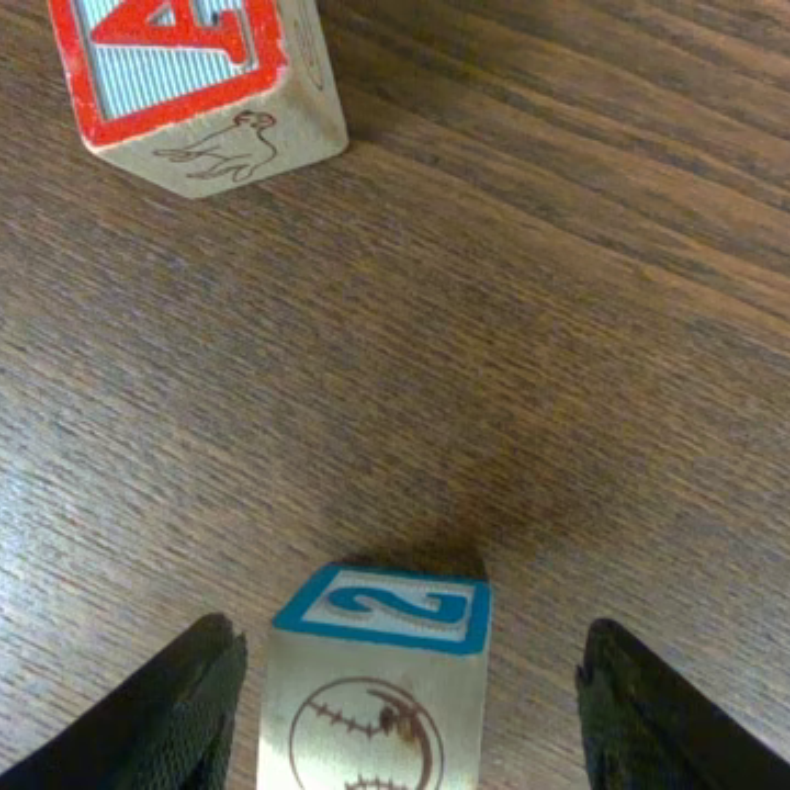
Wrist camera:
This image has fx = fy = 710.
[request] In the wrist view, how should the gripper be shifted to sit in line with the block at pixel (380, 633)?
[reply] It needs 0.003 m left and 0.003 m up.
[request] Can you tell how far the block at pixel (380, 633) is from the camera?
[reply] It's roughly 0.095 m from the lens.
